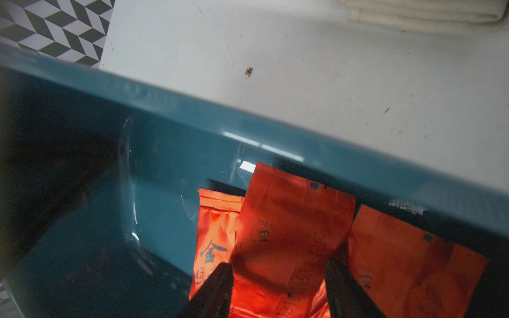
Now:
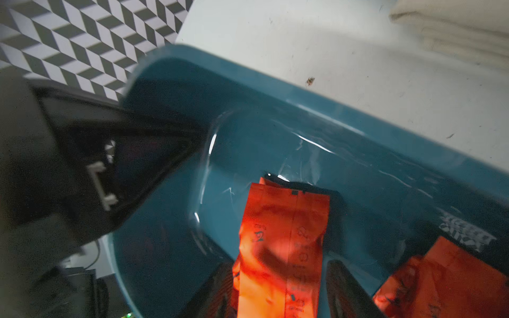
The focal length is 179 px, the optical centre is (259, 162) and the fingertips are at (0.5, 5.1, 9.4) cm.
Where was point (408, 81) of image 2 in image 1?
[342, 57]
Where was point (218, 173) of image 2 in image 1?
[148, 187]
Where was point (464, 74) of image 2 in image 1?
[391, 43]
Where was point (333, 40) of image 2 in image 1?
[266, 21]
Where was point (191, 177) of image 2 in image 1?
[115, 196]
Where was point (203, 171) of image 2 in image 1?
[127, 187]
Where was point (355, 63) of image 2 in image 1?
[290, 46]
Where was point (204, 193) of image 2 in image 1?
[137, 211]
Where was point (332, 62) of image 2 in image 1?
[268, 47]
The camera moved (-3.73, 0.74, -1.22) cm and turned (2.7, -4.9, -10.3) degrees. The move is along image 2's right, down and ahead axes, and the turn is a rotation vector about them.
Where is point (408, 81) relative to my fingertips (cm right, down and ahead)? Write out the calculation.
Match in image 1: (342, 57)
Lens distortion: small
With the camera's turn undone = (342, 57) rotated by (-2.7, 4.9, 10.3) degrees = (376, 81)
Parallax in x = 376 - 408 = -32 px
Pixels from centre = 376 - 259 = 117 px
Depth = (focal length * move right - pixels from centre * move ahead) / parallax = (179 * (-3.73) - 117 * (-1.22)) / (-32) = (-667.67 - (-142.74)) / (-32) = -524.93 / (-32) = 16.4 cm
Right of the camera: about 13.6 cm
Down from the camera: about -7.0 cm
Offset = (right, down, depth) - fingertips = (13.6, -7.0, 16.4) - (0.5, 5.1, 9.4) = (13.1, -12.1, 7.0) cm
Between the fingers? no
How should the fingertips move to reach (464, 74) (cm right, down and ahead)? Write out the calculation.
Match in image 1: (391, 43)
Lens distortion: small
With the camera's turn undone = (391, 43) rotated by (-2.7, 4.9, 10.3) degrees = (432, 74)
Parallax in x = 432 - 464 = -32 px
Pixels from centre = 432 - 259 = 173 px
Depth = (focal length * move right - pixels from centre * move ahead) / parallax = (179 * (-3.73) - 173 * (-1.22)) / (-32) = (-667.67 - (-211.06)) / (-32) = -456.61 / (-32) = 14.3 cm
Right of the camera: about 16.4 cm
Down from the camera: about -6.6 cm
Offset = (right, down, depth) - fingertips = (16.4, -6.6, 14.3) - (0.5, 5.1, 9.4) = (15.9, -11.7, 4.9) cm
Between the fingers? no
